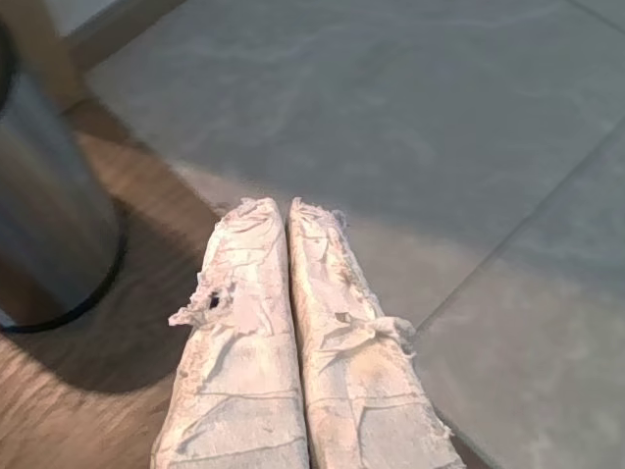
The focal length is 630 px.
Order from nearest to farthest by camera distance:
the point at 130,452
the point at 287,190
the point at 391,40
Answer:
the point at 130,452, the point at 287,190, the point at 391,40

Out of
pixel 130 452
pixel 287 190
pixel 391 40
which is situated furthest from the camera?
pixel 391 40

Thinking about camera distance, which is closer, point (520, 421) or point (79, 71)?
point (520, 421)

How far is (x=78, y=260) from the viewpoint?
0.682 meters

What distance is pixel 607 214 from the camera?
0.850 metres

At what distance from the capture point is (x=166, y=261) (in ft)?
2.598

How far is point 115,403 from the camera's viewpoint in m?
0.707

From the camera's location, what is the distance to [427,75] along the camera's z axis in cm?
94.4

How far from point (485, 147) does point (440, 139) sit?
0.195 ft

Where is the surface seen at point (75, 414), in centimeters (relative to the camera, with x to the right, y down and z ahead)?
(-27.6, 21.0, 69.8)

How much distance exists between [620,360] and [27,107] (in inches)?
27.12

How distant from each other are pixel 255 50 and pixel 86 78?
0.257 meters

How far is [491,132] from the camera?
90.0 cm

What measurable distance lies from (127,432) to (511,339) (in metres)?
0.456

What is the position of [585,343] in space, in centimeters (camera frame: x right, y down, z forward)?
(31.0, 12.7, 77.0)

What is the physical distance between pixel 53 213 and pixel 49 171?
0.048 meters

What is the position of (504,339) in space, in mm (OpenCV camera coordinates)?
(219, 124, 764)

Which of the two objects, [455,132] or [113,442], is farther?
[455,132]

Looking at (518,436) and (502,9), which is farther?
(502,9)

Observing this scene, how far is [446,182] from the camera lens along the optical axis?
2.820 ft

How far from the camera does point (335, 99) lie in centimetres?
91.9

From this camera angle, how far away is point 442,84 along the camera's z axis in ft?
3.075

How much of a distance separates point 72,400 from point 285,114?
478 mm
